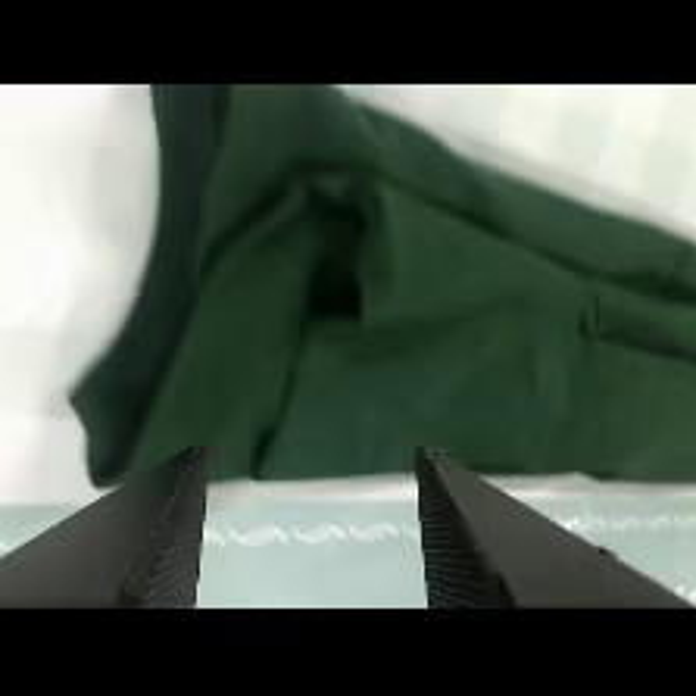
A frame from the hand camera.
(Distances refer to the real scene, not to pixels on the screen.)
[INFO] direct distance the spot at x=241, y=238–the spot at x=404, y=348: 4.1 inches
[INFO] direct distance the spot at x=585, y=301–the spot at x=479, y=450: 4.2 inches
[INFO] direct distance the spot at x=529, y=204–the spot at x=163, y=282: 8.2 inches
[INFO] estimated depth of the spot at x=550, y=307: 16.7 inches
[INFO] farthest of the spot at x=529, y=204 and the spot at x=241, y=238: the spot at x=529, y=204
[INFO] the spot at x=479, y=450 z distance from camera: 16.5 inches
[INFO] depth reading for the spot at x=585, y=301: 17.2 inches
